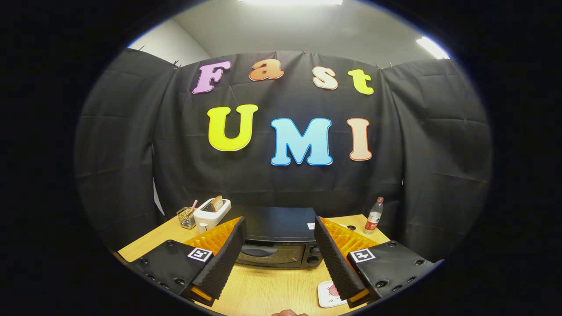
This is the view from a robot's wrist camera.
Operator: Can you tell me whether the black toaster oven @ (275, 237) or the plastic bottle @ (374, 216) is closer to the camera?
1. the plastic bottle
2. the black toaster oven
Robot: 2. the black toaster oven
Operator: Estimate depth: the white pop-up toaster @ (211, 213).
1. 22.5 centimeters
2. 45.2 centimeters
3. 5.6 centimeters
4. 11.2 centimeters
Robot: 2. 45.2 centimeters
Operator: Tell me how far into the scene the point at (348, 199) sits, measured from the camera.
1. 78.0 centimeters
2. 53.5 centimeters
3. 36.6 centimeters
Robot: 1. 78.0 centimeters
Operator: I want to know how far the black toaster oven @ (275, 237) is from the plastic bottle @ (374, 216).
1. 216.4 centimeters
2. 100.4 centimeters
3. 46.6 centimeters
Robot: 3. 46.6 centimeters
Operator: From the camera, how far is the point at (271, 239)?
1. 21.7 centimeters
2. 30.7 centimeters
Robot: 2. 30.7 centimeters
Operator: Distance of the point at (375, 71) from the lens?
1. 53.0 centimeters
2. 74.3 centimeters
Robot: 2. 74.3 centimeters
